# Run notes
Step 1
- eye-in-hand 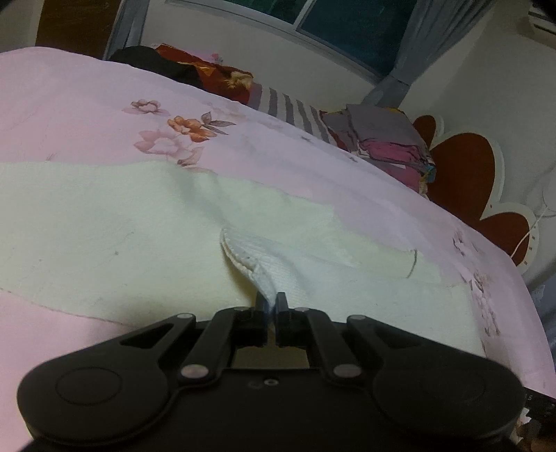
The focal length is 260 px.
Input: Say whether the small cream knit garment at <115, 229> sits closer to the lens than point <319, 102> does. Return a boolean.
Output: true
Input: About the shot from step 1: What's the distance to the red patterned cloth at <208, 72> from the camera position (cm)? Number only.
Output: 101
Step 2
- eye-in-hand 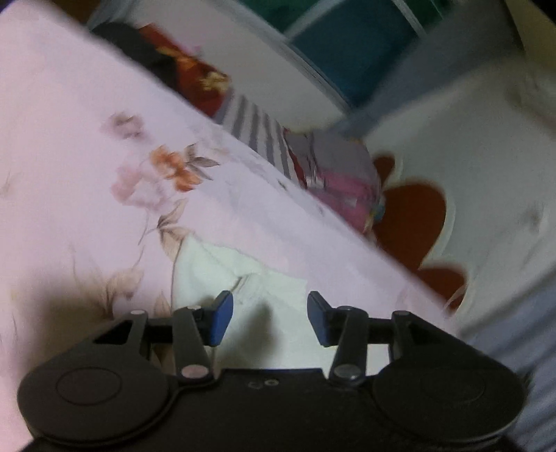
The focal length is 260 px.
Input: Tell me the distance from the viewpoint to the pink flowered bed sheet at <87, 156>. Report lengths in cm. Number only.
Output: 16
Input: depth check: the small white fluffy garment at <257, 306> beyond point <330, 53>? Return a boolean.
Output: false
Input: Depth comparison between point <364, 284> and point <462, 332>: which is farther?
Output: point <462, 332>
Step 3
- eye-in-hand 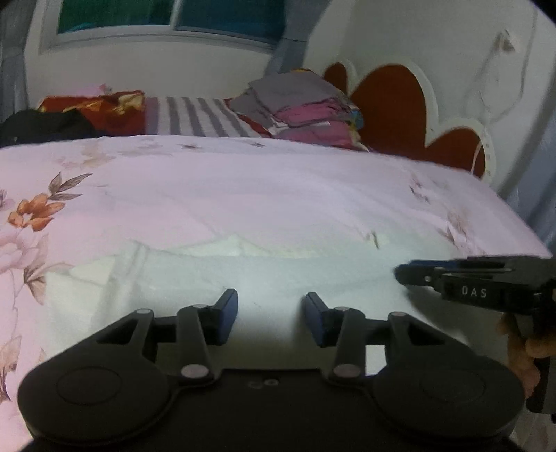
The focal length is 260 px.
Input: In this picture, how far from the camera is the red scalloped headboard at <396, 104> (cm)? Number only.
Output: 119
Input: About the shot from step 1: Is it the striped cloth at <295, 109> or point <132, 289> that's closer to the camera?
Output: point <132, 289>
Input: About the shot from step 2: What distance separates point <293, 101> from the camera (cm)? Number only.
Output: 165
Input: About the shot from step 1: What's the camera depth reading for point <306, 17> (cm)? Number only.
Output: 126
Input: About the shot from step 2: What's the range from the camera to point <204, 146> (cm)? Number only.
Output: 29
